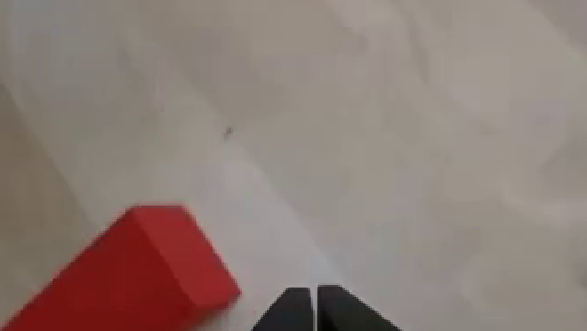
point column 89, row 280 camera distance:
5.4in.
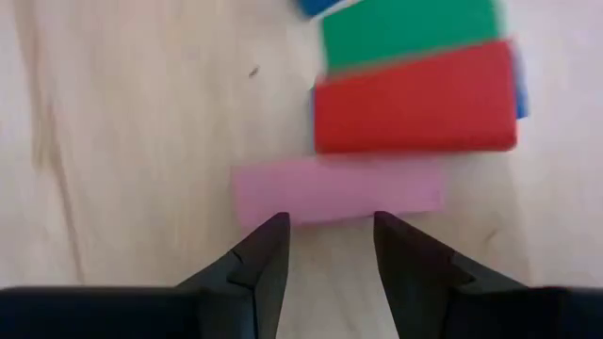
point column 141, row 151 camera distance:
5.3in.
